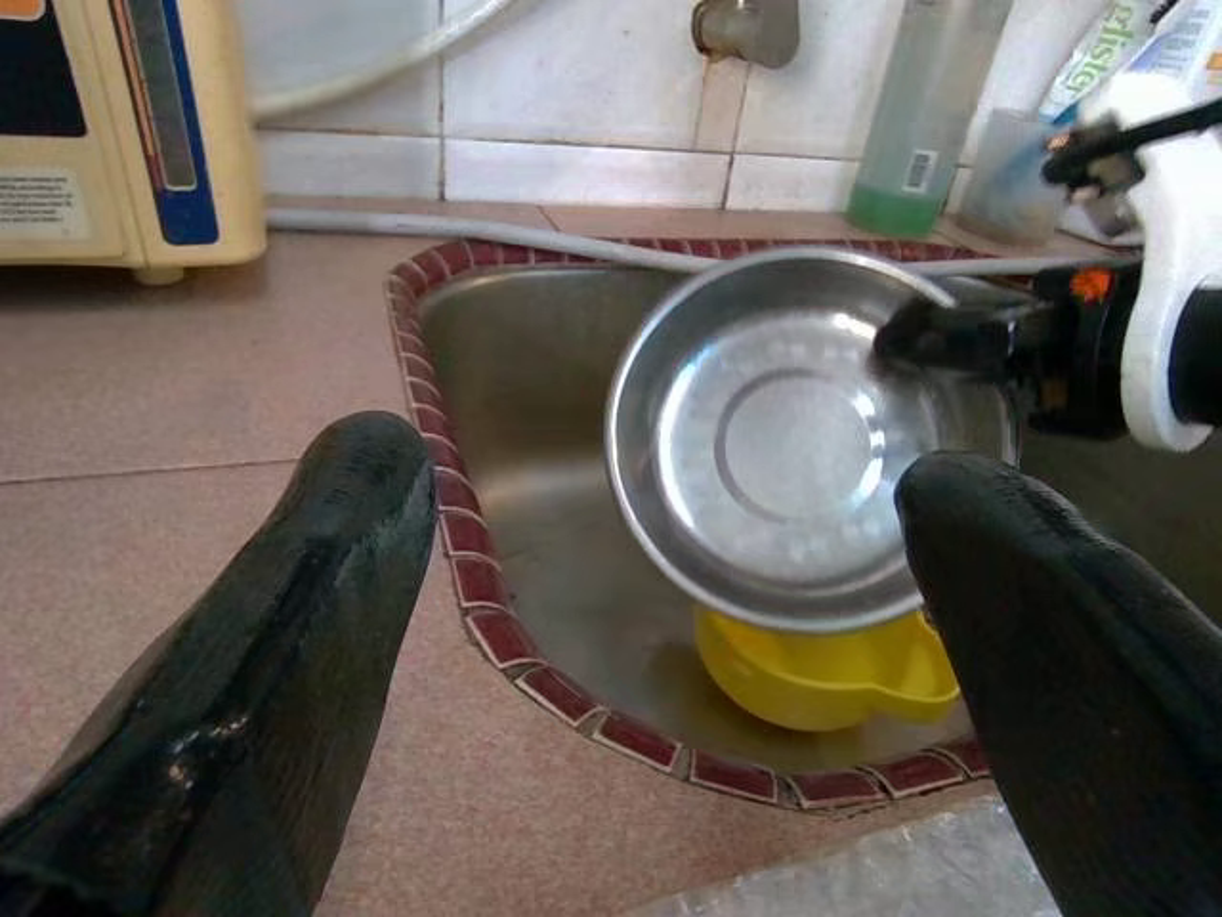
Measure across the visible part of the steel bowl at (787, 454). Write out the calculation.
Physical span ≈ 13.0 cm
Edges: (695, 597), (906, 272)
Span in the image = √((906 - 695)² + (597 - 272)²) = 387 px
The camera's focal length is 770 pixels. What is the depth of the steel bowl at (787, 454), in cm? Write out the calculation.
Depth = focal length × physical span / span in the image = 770 × 13.0 / 387 = 25.9 cm
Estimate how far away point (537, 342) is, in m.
0.425
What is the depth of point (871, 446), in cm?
26.4
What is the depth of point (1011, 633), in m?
0.077
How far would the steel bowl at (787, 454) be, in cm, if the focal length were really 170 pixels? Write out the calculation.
Depth = focal length × physical span / span in the image = 170 × 13.0 / 387 = 5.7 cm
